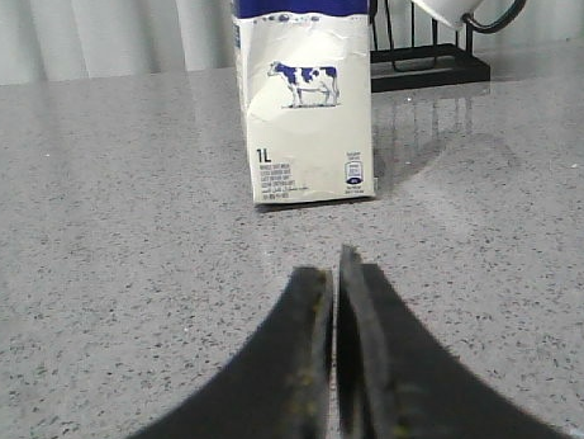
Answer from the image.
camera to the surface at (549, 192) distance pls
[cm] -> 35.8
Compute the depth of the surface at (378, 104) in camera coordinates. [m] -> 0.548
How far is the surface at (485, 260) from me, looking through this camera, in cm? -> 29.8
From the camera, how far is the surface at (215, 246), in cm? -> 34.0
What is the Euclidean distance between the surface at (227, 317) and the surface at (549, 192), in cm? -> 20.4
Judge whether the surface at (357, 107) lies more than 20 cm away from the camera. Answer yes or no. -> yes
